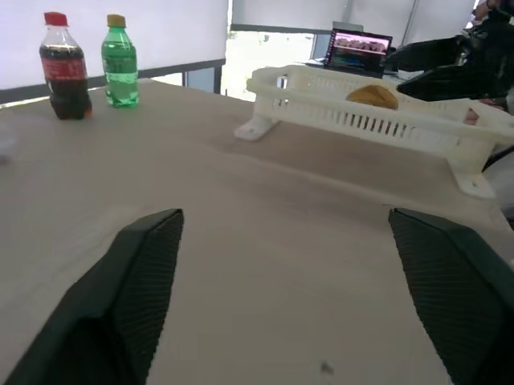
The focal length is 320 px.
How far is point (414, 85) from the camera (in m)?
0.34
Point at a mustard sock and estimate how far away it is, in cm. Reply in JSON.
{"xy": [372, 95], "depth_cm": 46.3}
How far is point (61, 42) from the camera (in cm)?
46.3
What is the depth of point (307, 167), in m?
0.44
